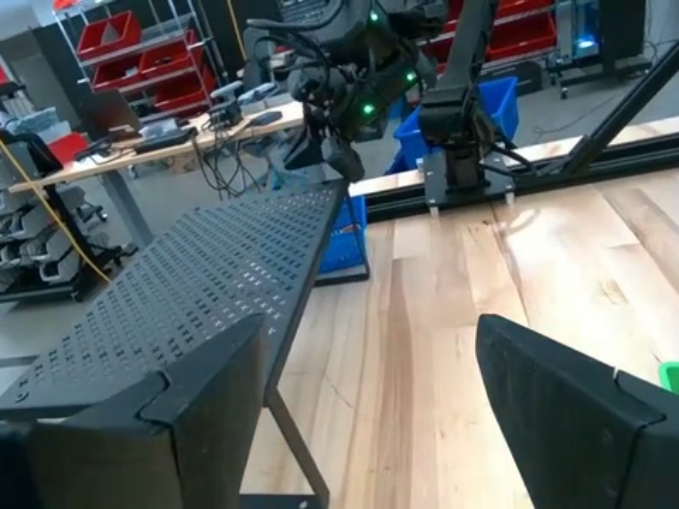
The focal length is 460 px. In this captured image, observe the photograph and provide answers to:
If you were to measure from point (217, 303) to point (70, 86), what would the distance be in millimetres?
5350

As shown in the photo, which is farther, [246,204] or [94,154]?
[94,154]

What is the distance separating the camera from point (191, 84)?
4.309 m

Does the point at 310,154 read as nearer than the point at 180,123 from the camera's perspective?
Yes

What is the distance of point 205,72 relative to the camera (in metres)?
4.330

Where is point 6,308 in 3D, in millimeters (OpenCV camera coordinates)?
(-2190, 358, 2954)

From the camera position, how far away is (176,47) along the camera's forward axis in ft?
13.890

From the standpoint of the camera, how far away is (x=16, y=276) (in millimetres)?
2762

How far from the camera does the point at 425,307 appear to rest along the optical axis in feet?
1.660

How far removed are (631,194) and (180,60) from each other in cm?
434.8

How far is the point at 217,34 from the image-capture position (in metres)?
4.256

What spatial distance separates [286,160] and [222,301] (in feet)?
0.909

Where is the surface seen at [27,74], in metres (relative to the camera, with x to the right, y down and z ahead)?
(-3.112, -1.799, 4.503)

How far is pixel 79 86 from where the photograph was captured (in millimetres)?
4633

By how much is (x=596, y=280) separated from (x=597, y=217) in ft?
0.438

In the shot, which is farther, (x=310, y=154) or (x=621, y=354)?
(x=310, y=154)

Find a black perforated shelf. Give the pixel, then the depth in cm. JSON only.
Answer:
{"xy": [191, 311], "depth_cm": 35.8}

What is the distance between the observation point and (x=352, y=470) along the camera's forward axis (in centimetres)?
35.6
